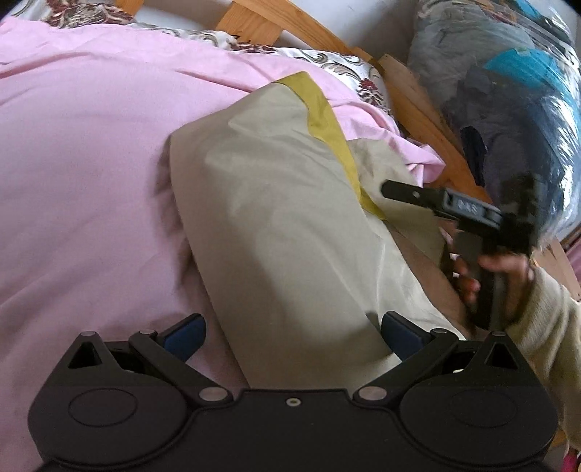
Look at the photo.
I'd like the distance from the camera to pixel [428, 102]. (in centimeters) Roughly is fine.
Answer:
45 centimeters
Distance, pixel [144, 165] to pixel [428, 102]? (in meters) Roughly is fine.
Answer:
0.53 meters
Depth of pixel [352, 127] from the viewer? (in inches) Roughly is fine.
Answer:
13 inches
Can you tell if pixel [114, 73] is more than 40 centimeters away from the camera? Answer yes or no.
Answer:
no
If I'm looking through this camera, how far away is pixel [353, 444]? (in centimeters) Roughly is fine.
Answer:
4 centimeters
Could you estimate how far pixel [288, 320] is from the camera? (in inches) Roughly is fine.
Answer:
5 inches
